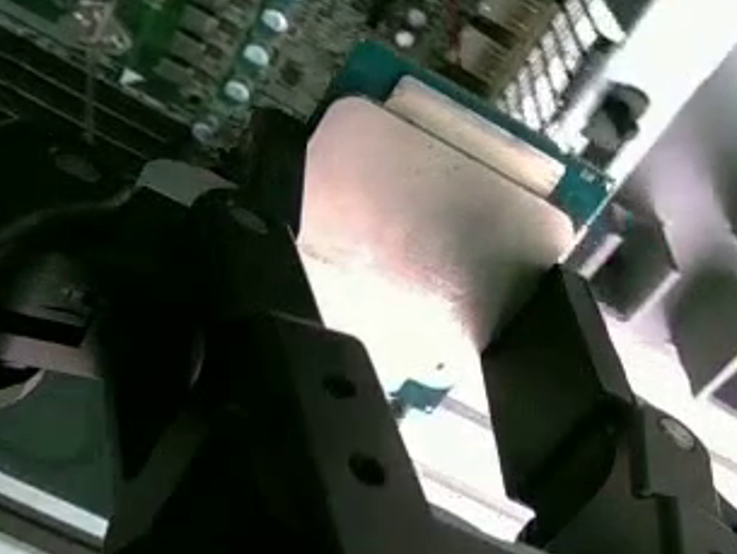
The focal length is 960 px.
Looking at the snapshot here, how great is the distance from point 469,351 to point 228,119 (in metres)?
0.207

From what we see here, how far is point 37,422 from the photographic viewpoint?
0.259 m

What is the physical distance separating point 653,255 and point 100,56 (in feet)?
0.689

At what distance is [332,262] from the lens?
0.152 meters

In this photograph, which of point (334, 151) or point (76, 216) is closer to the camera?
point (76, 216)

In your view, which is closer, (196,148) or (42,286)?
(42,286)

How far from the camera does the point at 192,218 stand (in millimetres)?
117

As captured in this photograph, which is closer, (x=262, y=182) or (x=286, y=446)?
(x=286, y=446)

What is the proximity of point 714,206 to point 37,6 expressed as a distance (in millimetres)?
256

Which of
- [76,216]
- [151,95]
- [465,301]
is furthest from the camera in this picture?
[151,95]

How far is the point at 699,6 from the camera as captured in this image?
0.553 feet

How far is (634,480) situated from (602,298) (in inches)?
9.65

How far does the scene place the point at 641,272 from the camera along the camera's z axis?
1.150 feet

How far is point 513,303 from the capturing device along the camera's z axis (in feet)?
0.517

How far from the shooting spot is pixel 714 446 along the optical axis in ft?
1.411

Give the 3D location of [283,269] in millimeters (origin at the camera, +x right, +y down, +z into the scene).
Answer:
(-10, -1, 112)

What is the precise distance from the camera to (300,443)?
81 millimetres

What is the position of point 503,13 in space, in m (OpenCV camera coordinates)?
(0.042, -0.083, 0.304)

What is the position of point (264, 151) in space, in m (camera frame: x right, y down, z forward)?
(-0.015, -0.018, 0.139)

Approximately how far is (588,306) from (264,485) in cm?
7.9

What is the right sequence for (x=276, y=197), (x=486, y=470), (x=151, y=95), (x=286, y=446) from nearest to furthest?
1. (x=286, y=446)
2. (x=276, y=197)
3. (x=151, y=95)
4. (x=486, y=470)

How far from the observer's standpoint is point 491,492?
45.2cm

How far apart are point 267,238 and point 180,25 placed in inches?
8.87
